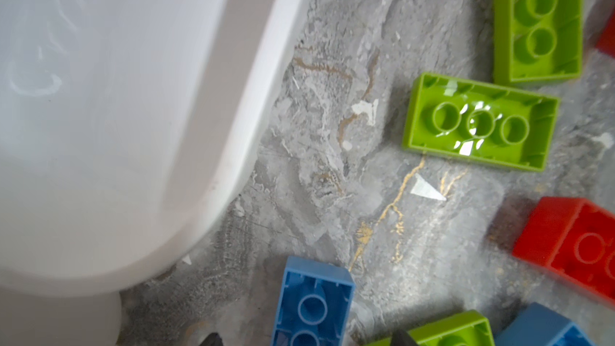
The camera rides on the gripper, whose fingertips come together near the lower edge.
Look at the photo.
1. How much more must the gripper move forward for its fingers to be level with the upside-down blue lego seen at (306,338)?
0.5 inches
